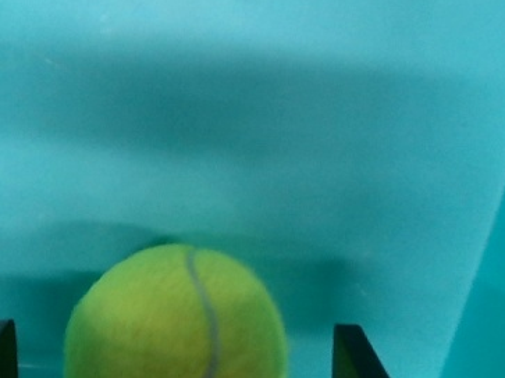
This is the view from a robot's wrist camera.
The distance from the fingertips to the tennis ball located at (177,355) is 0.5 in.
